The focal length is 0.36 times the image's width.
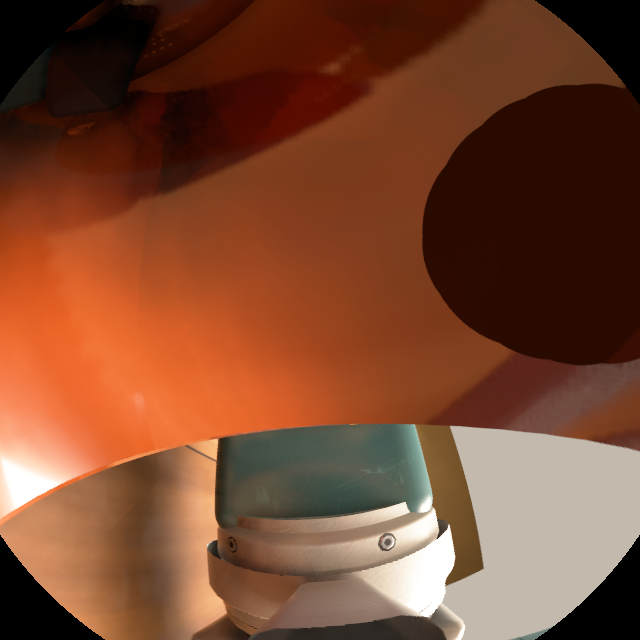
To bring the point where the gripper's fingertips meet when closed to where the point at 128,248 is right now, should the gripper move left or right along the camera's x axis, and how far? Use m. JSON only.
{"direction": "left", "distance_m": 0.024}

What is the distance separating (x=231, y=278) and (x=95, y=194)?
0.036 m

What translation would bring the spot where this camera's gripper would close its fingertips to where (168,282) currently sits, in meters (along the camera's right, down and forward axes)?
(-0.015, 0.003, -0.090)

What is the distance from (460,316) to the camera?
0.020 m

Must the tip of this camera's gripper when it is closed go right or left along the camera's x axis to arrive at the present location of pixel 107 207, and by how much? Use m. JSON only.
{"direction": "left", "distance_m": 0.031}

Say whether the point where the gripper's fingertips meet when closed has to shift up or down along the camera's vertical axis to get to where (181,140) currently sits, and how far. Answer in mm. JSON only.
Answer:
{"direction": "up", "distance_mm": 23}

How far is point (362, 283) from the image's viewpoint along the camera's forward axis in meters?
0.022

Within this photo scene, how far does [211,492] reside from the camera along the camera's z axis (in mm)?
99

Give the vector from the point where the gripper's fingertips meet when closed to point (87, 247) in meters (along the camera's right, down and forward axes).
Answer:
(-0.033, -0.004, -0.095)

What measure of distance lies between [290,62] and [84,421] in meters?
0.064

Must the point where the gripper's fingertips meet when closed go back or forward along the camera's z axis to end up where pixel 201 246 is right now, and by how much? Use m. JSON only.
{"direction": "back", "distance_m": 0.091}

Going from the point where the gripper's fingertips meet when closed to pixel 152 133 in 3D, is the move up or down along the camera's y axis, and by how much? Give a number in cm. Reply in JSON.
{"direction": "up", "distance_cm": 2.8}

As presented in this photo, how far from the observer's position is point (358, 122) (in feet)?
0.054

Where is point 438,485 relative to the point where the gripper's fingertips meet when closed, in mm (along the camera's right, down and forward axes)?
(1017, 1419, 1326)

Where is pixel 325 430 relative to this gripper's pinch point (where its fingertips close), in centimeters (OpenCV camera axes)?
(0.9, 3.6, -6.5)

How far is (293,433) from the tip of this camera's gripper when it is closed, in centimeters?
7.5

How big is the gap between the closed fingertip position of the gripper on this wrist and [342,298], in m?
0.097

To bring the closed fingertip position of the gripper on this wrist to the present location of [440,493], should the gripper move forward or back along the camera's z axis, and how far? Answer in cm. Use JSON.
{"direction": "forward", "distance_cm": 127.0}

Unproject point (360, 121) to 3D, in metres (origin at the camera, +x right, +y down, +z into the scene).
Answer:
(0.004, -0.019, 0.016)

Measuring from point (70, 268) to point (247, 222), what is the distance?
1.36 inches
